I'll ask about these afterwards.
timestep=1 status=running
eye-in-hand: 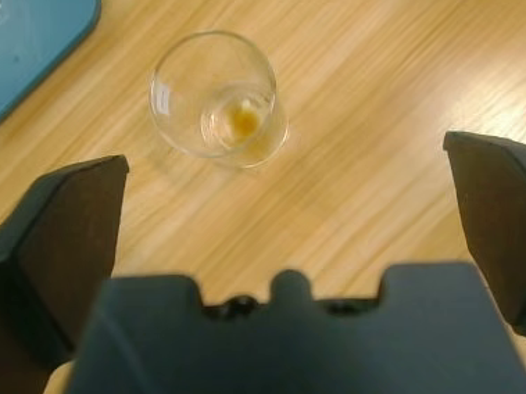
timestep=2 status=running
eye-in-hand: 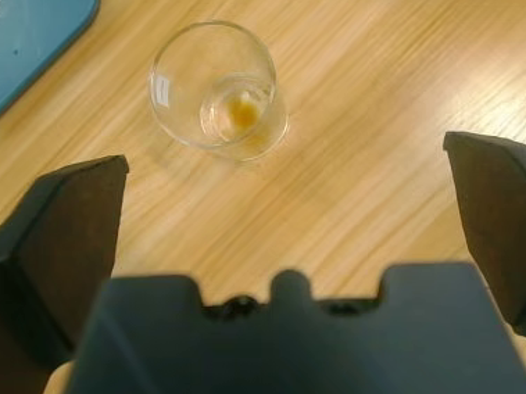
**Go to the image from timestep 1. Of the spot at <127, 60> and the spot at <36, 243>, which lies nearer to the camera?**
spot at <36, 243>

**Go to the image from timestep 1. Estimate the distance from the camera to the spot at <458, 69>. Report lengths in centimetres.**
27.9

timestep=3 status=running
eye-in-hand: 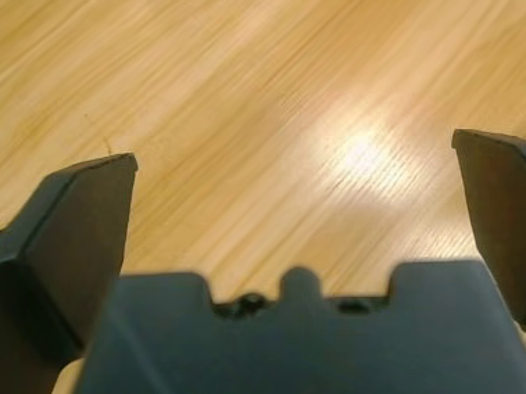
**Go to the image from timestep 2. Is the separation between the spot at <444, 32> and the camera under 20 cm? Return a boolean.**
False

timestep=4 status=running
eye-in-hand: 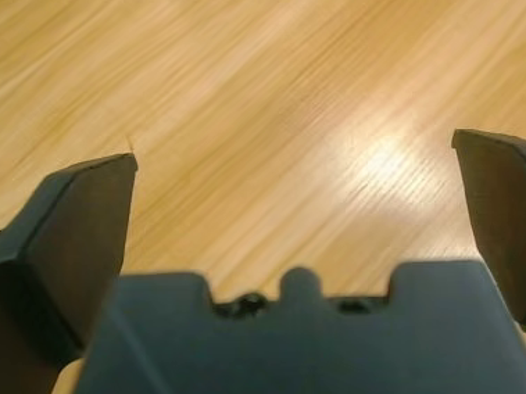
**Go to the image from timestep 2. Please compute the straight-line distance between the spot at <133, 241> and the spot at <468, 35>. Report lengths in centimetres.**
28.8

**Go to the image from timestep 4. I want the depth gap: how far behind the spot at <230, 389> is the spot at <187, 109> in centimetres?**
23.4

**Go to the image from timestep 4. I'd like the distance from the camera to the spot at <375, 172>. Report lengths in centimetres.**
28.2

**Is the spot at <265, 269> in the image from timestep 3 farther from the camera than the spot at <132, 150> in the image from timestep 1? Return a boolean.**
False

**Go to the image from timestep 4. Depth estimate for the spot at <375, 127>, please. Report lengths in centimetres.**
28.6

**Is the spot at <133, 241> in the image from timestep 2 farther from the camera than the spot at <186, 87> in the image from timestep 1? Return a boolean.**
True

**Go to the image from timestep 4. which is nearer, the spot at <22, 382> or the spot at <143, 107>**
spot at <22, 382>

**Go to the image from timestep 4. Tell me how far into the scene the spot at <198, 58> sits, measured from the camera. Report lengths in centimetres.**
28.5

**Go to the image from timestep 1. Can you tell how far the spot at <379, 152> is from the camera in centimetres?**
28.9

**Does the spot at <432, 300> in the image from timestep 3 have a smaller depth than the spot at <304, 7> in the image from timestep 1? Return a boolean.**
True

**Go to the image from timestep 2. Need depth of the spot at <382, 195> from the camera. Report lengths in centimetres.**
28.8

